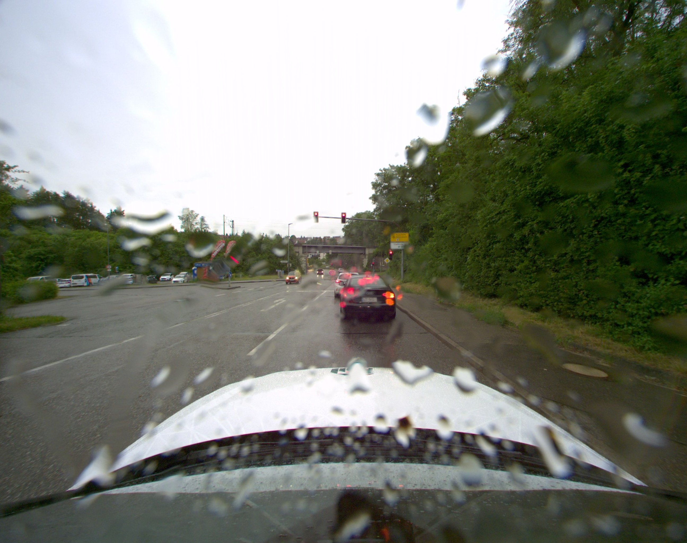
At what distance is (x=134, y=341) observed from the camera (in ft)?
18.6

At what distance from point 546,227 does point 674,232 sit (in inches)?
105

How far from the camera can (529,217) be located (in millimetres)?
7255

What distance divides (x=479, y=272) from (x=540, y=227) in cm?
349

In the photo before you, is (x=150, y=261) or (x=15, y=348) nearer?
(x=15, y=348)

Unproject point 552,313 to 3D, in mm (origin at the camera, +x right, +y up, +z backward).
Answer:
(5213, -1103, -6556)

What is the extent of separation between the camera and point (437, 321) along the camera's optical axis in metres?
7.12

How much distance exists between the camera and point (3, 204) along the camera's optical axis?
22.9ft

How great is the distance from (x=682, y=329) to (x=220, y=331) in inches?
348

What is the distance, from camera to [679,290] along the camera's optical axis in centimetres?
403

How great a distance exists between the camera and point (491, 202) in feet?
31.4

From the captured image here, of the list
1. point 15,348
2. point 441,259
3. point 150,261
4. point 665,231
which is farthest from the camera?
point 150,261

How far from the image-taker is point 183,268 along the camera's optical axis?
59.1m

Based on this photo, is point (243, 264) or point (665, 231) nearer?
point (665, 231)

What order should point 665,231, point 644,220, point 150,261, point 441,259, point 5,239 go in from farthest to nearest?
point 150,261 → point 441,259 → point 5,239 → point 644,220 → point 665,231

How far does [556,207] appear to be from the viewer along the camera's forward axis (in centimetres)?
628

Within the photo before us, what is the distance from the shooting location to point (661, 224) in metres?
4.30

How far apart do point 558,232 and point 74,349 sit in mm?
11600

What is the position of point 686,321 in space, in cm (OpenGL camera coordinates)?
(500, -76, -381)

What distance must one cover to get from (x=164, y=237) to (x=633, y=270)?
228 feet

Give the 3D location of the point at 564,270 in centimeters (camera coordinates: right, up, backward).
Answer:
(520, -2, -617)

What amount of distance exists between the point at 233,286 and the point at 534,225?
92.5ft

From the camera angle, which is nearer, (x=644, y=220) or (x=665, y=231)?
(x=665, y=231)
